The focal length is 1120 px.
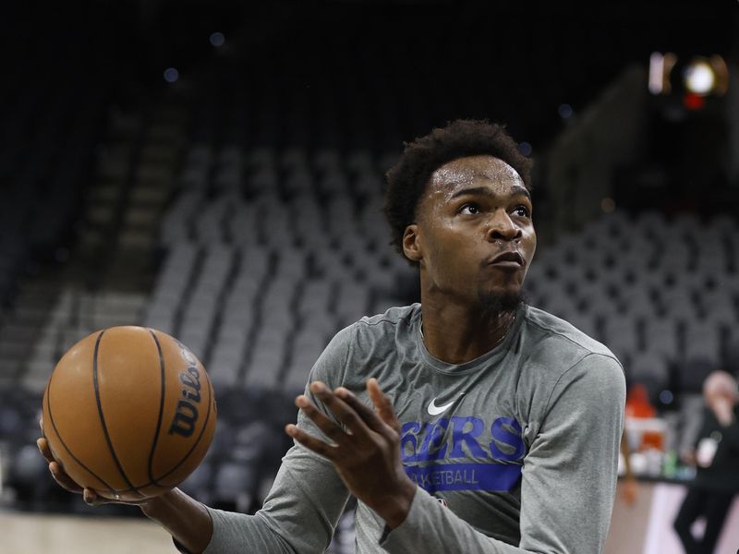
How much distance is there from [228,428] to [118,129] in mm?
7221

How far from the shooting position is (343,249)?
34.8ft

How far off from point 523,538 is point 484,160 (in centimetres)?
73

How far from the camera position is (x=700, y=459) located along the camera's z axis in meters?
5.73

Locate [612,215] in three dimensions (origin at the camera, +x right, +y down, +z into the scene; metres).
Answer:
(2.64, -0.67, 12.16)

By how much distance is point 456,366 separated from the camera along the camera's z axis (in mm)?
2145

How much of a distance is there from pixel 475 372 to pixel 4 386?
8.23 metres

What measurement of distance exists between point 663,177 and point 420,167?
1396 cm

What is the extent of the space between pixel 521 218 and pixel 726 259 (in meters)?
9.51

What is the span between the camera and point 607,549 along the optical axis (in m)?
5.18

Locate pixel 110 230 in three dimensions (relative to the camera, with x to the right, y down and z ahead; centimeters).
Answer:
(-241, -43, 1043)

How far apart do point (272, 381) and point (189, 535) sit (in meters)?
6.35

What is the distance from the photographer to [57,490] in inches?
318

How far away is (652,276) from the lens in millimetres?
10422

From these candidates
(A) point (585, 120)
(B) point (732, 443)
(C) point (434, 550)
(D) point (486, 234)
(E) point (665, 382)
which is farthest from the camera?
(A) point (585, 120)

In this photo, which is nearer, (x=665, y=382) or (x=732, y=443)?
(x=732, y=443)

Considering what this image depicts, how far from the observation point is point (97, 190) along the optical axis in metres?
13.0

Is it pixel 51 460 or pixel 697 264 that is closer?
pixel 51 460

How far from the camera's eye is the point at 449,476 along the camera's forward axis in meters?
2.01

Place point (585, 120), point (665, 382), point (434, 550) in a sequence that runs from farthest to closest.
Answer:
1. point (585, 120)
2. point (665, 382)
3. point (434, 550)

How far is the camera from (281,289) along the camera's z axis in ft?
31.6

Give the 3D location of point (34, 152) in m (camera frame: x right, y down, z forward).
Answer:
(-3.61, -1.34, 12.09)

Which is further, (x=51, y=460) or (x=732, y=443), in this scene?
(x=732, y=443)
